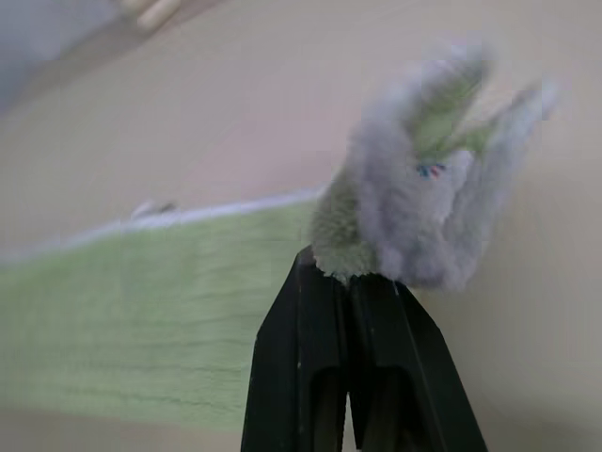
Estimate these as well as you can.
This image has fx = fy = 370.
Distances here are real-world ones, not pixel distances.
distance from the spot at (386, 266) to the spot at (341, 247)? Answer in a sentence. The real-world distance between the spot at (386, 266) and the spot at (341, 247) is approximately 0.009 meters.
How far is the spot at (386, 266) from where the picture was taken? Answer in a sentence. The distance between the lens and the spot at (386, 266) is 0.070 meters.
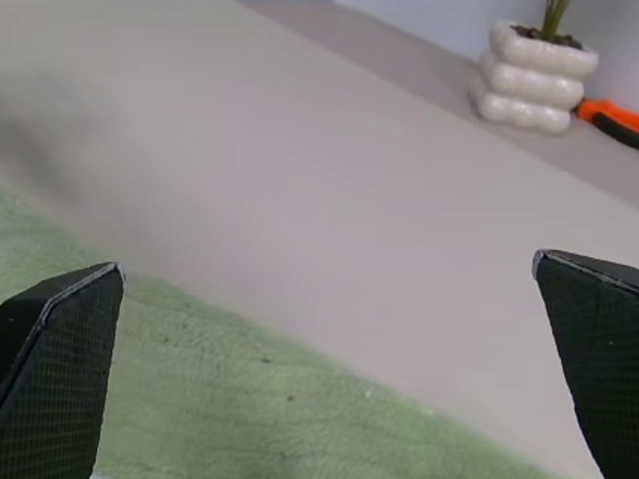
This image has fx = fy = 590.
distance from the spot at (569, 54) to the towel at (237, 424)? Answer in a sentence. The real-world distance between the spot at (569, 54) and the towel at (237, 424) is approximately 0.469 meters.
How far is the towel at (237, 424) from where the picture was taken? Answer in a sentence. The distance between the lens and the towel at (237, 424) is 0.205 meters.
